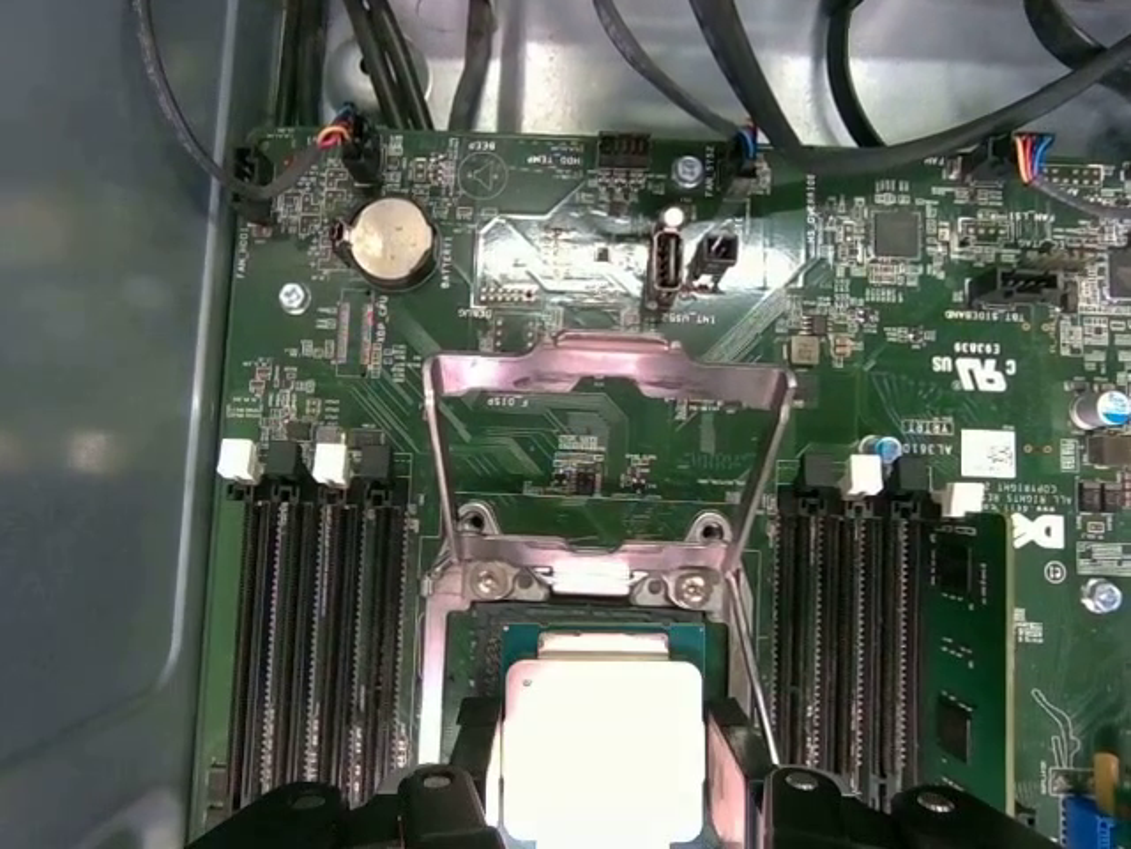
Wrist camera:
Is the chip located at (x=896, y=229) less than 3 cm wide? yes
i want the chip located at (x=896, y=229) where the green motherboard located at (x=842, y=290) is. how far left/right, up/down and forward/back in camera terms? 1.4 cm to the left, 1.5 cm down and 0.1 cm back
